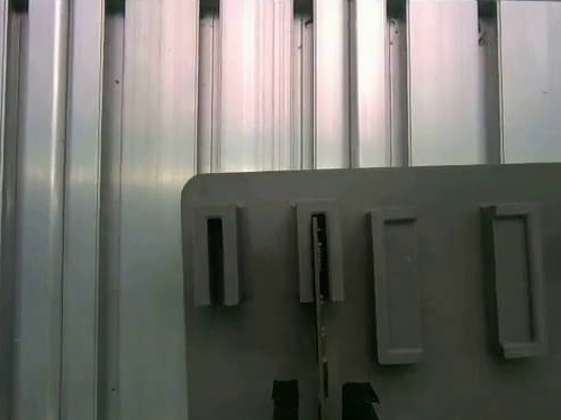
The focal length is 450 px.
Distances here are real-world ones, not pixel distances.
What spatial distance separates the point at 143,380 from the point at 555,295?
6.69 inches

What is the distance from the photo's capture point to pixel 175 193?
0.605 ft

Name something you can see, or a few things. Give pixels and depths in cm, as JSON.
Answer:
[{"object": "slatted aluminium bench", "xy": [68, 173], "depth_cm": 18.6}, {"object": "grey tray", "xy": [259, 375], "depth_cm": 17.2}, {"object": "matching slotted holder", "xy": [215, 262], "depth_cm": 15.9}]

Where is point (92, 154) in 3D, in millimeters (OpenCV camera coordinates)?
(-78, -23, 186)

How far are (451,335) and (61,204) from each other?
0.548ft

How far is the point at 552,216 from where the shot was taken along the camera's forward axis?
0.581ft

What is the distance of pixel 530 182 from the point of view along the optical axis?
17.8 centimetres

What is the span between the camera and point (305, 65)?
0.191 meters

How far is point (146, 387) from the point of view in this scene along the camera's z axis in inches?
7.01

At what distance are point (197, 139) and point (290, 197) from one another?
0.046 meters

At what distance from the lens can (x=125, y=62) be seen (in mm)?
190

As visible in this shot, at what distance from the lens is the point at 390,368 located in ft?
0.562

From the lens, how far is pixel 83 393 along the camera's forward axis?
0.178 meters

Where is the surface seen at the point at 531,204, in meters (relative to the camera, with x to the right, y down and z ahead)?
(0.096, -0.002, 0.167)

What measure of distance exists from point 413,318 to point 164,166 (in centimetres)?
11.6
